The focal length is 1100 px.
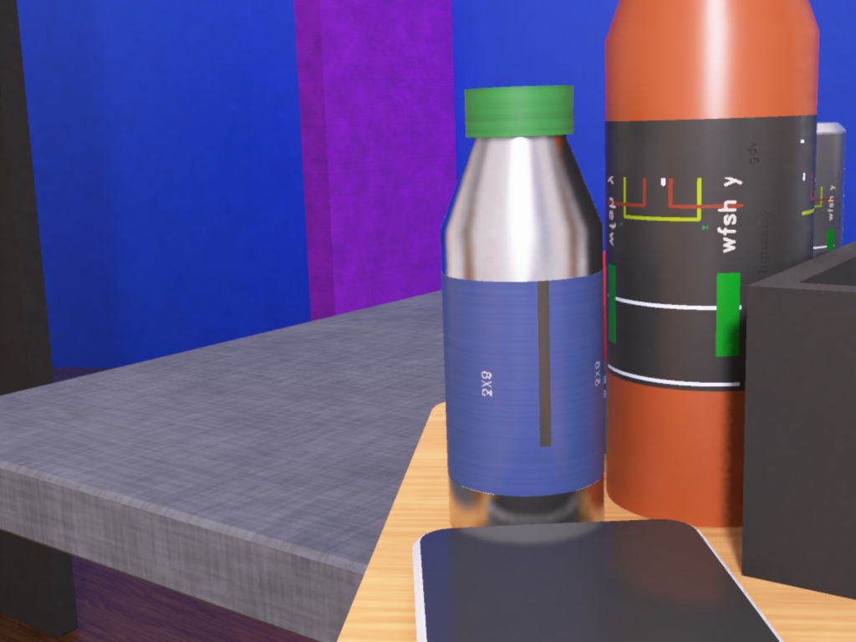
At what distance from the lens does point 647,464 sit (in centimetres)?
31.9

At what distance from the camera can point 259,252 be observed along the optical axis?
10.973ft

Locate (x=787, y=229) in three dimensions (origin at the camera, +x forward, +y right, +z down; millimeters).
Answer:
(302, 99, -25)

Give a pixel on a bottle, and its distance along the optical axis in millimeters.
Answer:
(522, 318), 291 millimeters

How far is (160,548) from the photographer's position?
0.352m

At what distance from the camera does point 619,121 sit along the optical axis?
1.022 ft

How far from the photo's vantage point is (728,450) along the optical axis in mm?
309

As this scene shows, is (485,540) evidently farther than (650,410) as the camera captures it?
No

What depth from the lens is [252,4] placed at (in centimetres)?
320.7

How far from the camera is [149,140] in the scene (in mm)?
3344

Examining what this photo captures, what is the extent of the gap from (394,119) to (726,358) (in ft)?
8.149

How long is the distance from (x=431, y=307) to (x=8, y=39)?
1.060m

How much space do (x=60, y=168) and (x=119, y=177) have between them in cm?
19.6

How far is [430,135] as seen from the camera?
2.853m

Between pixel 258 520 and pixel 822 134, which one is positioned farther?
pixel 822 134

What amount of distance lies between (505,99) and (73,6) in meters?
3.333

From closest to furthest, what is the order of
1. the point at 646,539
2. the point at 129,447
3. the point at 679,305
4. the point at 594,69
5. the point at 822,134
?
1. the point at 646,539
2. the point at 679,305
3. the point at 129,447
4. the point at 822,134
5. the point at 594,69

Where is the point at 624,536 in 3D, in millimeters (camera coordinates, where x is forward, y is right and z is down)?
(288, 51, 56)
